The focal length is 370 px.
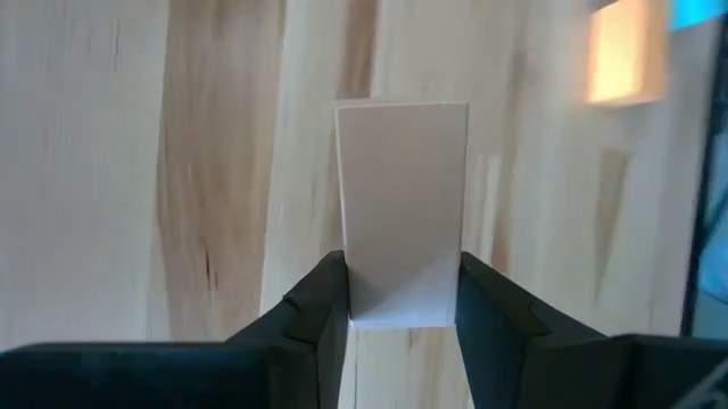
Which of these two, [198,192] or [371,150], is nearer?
[371,150]

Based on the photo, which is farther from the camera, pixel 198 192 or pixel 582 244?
pixel 582 244

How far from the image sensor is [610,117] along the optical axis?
0.266 m

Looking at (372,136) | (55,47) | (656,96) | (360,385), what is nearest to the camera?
(372,136)

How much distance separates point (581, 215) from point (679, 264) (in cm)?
15.2

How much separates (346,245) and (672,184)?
0.346 m

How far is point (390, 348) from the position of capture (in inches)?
7.98

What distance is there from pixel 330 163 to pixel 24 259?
12.2 centimetres

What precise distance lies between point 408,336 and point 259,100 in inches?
5.76

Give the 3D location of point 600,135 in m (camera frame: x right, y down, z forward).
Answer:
(0.168, -0.052, 0.263)

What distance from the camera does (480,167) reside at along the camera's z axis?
0.714ft

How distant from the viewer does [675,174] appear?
31.1 centimetres

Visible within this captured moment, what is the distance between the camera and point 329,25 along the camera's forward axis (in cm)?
17.1

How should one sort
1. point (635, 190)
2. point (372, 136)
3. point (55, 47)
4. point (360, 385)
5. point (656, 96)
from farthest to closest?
point (635, 190) → point (656, 96) → point (360, 385) → point (55, 47) → point (372, 136)

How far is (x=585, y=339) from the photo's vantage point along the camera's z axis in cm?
6.1

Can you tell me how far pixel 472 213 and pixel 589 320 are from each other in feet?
0.492

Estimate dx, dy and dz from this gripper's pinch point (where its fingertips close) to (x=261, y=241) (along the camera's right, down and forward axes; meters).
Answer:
(-0.058, -0.004, 0.057)

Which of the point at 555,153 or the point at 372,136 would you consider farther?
the point at 555,153

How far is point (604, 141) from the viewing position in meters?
0.266

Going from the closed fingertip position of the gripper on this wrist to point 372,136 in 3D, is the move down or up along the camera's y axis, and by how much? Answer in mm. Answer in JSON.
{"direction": "up", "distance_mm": 36}

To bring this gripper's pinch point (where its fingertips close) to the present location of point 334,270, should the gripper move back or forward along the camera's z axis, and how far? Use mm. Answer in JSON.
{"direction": "back", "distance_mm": 20}

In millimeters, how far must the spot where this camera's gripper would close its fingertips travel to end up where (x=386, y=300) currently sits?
14

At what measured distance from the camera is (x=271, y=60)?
161mm

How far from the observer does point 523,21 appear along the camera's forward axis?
222 mm

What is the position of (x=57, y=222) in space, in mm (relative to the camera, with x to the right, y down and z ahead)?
(-114, 5, 134)

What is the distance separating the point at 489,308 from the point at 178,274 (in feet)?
0.424

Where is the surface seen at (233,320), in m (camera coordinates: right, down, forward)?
(-0.059, 0.051, 0.164)
